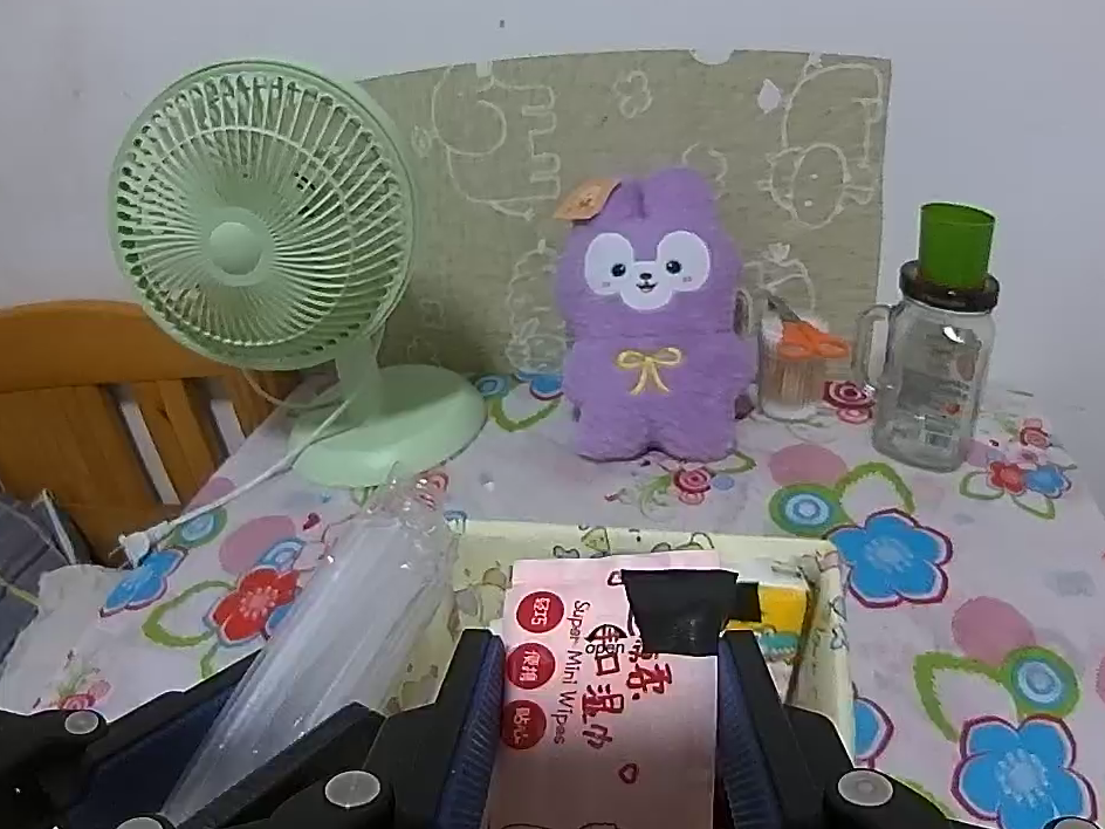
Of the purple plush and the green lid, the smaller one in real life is the green lid.
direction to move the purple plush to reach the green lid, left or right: right
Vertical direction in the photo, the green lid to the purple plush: down.
